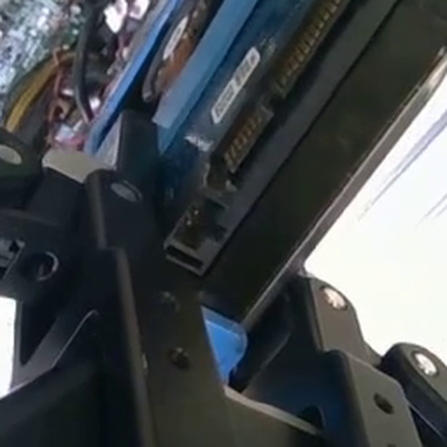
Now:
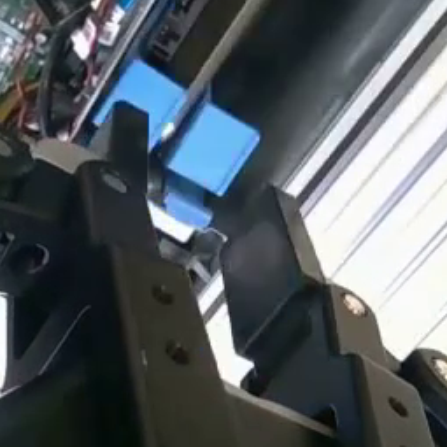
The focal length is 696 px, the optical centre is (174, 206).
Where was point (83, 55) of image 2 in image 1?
[115, 28]
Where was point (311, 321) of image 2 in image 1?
on the gripper
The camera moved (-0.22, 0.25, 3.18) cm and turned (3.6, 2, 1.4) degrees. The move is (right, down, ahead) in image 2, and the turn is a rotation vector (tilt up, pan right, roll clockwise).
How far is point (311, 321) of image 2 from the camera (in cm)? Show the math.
Same point in image 1: it moves with the camera, so can't triangulate
Depth by eye ≈ 11.5 cm
